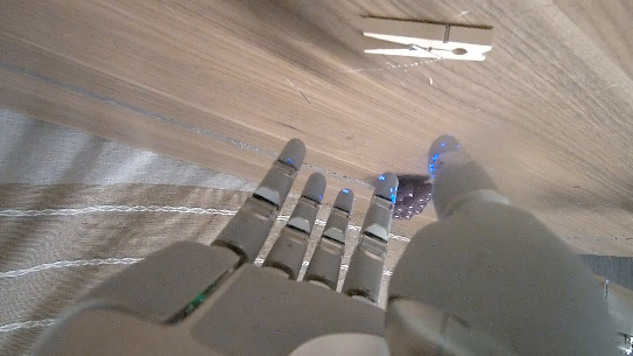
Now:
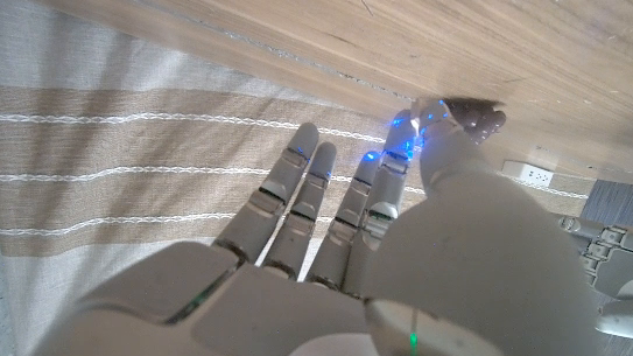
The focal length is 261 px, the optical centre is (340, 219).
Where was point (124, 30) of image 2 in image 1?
[98, 134]
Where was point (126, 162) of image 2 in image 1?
[69, 256]
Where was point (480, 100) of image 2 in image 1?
[414, 176]
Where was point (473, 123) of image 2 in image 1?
[411, 193]
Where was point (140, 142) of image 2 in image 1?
[91, 235]
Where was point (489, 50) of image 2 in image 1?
[402, 127]
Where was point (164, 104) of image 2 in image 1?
[126, 197]
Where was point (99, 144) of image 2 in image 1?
[43, 236]
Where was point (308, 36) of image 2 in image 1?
[263, 126]
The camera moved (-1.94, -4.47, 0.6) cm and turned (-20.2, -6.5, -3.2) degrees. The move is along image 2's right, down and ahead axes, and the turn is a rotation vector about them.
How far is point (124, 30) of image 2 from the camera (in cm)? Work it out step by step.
Match in image 1: (98, 134)
Lens distortion: small, but non-square pixels can throw off triangulation
Depth by eye ≈ 47.0 cm
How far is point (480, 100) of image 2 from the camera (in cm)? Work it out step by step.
Match in image 1: (414, 176)
Lens distortion: small, but non-square pixels can throw off triangulation
Depth by eye ≈ 33.4 cm
